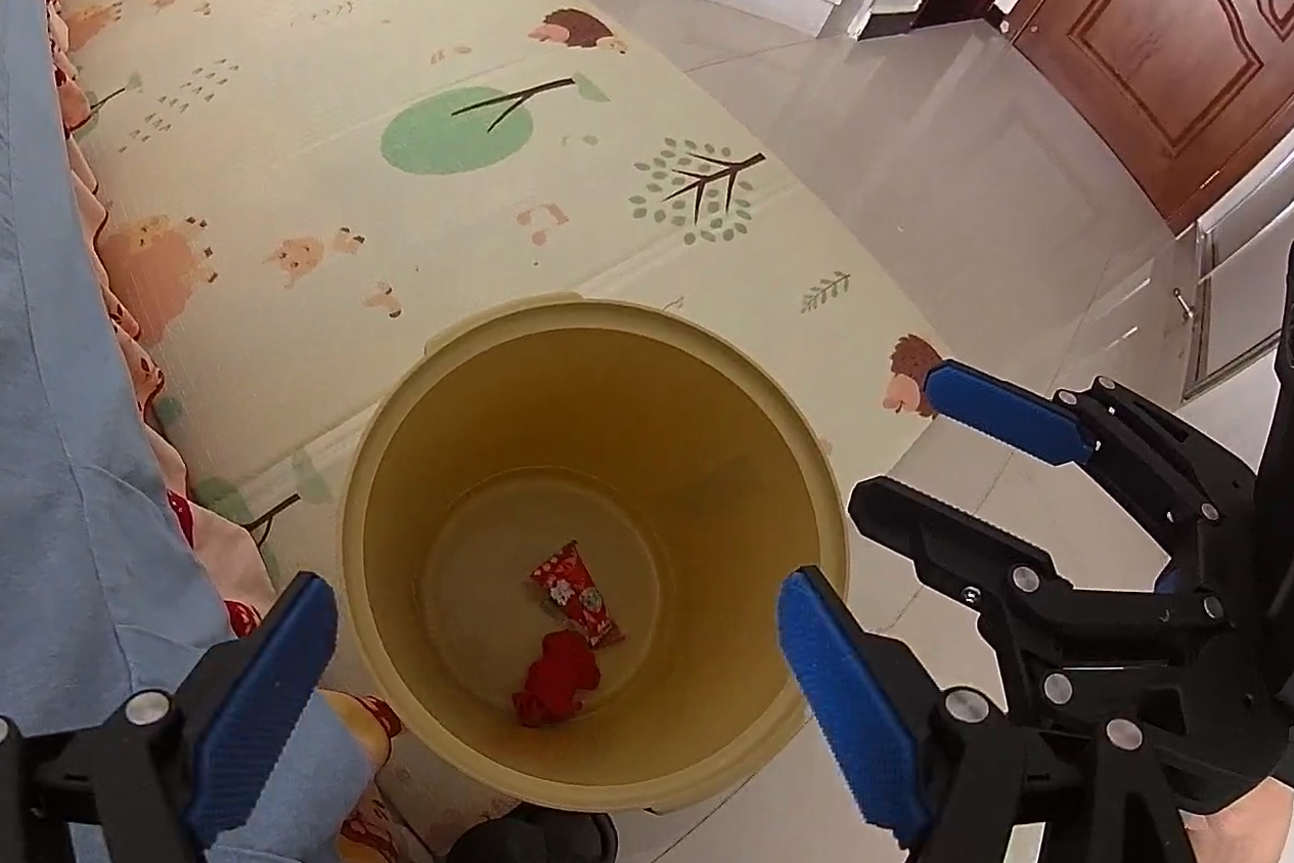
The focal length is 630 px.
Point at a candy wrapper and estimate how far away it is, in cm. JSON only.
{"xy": [568, 584], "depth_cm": 53.1}
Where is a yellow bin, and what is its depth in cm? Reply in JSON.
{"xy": [608, 426], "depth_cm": 48.3}
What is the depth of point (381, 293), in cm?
64.9
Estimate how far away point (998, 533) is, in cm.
11.6
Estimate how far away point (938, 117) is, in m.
1.056
